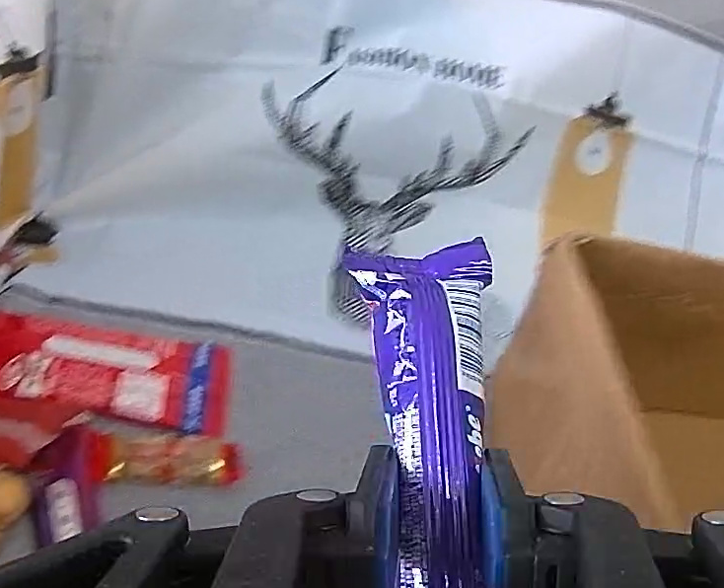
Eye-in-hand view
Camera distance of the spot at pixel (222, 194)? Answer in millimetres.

Looks like 483 mm.

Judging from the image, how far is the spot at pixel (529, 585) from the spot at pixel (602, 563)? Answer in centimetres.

Somewhere around 2 cm.

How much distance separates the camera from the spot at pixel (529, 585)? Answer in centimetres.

10 cm from the camera.

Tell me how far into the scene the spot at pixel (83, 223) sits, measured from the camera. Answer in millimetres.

Approximately 471 mm.

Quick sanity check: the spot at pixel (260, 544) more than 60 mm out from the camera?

Yes

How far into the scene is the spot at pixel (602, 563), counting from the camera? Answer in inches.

The depth is 3 in.

